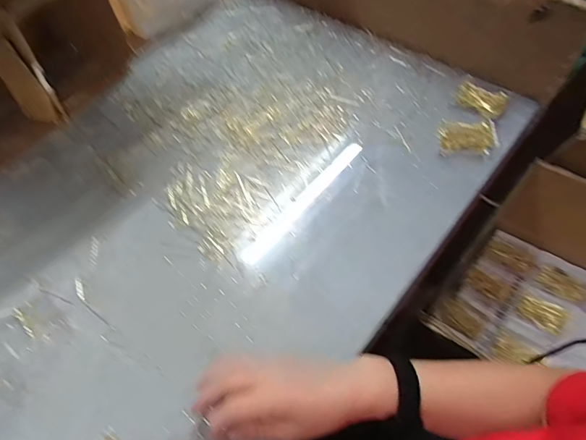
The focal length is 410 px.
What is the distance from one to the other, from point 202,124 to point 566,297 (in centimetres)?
67.0

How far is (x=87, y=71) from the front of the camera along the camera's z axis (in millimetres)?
706

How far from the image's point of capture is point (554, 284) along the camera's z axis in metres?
0.713

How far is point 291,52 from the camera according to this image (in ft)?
2.336

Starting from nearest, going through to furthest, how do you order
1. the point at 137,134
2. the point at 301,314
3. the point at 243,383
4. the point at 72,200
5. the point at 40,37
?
1. the point at 243,383
2. the point at 301,314
3. the point at 72,200
4. the point at 137,134
5. the point at 40,37

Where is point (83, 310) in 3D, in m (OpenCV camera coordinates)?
(-0.242, 0.104, 0.471)

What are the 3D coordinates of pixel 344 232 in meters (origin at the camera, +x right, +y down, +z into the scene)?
(0.065, 0.016, 0.511)

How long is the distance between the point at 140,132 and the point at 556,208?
26.34 inches

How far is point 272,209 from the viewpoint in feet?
1.729

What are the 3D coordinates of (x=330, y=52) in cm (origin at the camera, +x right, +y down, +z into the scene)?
(6.4, -28.4, 69.1)

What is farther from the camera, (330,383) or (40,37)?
(40,37)

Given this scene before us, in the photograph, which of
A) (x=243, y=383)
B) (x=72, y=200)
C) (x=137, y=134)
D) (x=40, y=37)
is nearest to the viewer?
(x=243, y=383)

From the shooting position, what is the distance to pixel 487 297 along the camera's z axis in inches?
28.07

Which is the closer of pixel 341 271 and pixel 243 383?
pixel 243 383

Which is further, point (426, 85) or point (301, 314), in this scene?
point (426, 85)

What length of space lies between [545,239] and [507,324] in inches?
6.54

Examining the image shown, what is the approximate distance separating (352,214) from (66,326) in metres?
0.362

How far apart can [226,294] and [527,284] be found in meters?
0.553

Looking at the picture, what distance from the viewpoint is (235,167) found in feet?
1.858

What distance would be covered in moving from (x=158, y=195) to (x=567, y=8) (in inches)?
22.11

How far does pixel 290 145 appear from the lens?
58.8 centimetres

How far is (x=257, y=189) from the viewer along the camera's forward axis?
0.544 meters

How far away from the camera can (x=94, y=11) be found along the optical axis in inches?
24.89
